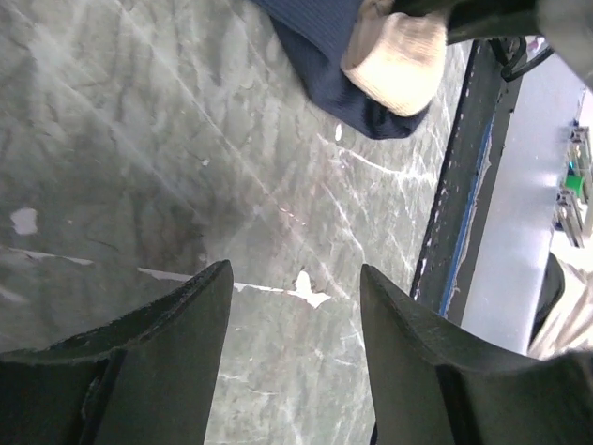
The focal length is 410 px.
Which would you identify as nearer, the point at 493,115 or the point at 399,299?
the point at 399,299

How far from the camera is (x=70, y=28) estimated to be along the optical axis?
113mm

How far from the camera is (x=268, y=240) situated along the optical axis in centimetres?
18.3

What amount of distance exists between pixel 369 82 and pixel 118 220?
0.112m

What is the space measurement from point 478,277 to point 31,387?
43.1 centimetres

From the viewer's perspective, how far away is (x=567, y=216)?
76.0cm

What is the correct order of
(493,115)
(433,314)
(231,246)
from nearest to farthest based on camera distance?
1. (433,314)
2. (231,246)
3. (493,115)

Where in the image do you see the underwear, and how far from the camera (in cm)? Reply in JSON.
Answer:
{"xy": [329, 53], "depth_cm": 16.0}

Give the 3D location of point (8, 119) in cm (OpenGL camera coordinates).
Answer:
(-7.4, 2.6, -10.6)

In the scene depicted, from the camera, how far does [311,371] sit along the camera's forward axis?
0.225 metres

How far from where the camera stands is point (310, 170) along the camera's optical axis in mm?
196

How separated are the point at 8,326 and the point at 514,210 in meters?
0.509

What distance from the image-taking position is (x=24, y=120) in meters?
0.109

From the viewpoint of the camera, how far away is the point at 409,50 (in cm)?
16.9

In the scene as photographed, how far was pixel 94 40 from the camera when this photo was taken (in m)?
0.118

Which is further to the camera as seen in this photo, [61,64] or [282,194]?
[282,194]

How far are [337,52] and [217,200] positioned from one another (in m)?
0.076

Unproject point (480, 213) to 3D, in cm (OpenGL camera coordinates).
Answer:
(17.8, 0.9, -38.3)
